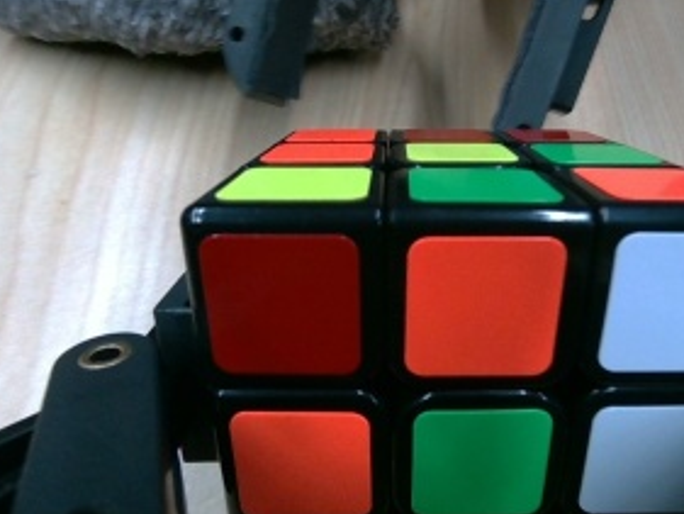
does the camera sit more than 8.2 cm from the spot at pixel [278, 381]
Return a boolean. False
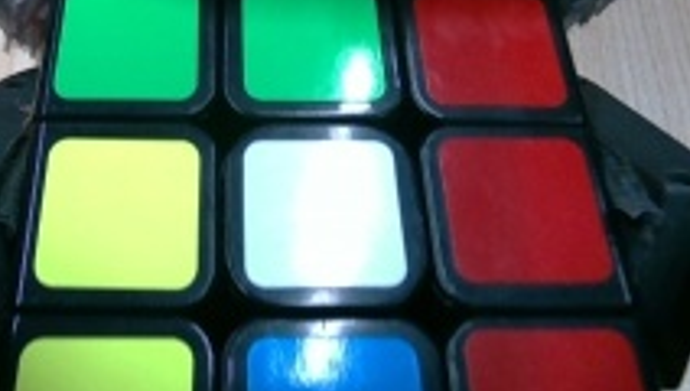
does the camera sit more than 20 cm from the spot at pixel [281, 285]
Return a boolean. False
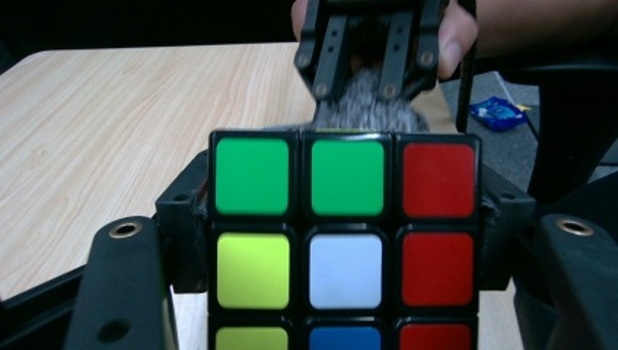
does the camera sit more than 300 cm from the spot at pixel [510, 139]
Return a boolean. False
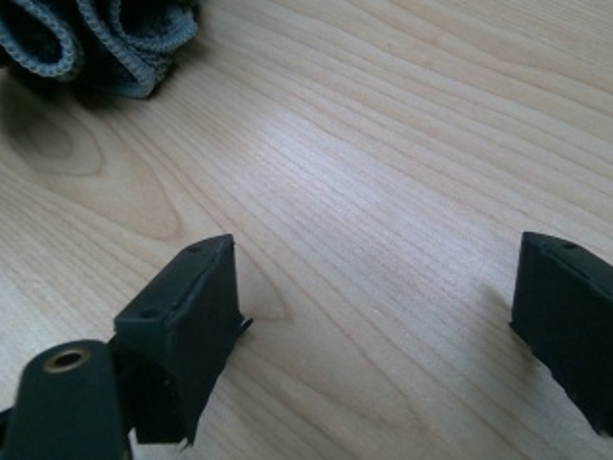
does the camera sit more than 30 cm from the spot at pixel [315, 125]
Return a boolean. False
